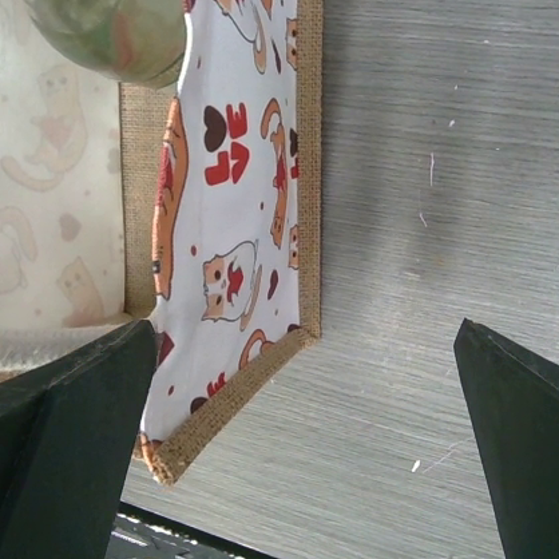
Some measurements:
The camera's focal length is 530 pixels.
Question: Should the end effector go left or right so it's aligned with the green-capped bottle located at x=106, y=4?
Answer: left

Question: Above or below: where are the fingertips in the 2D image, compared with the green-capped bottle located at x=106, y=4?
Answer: below

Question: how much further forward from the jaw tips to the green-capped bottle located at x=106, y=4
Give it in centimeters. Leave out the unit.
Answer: 10.6

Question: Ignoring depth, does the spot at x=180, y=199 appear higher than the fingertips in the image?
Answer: yes

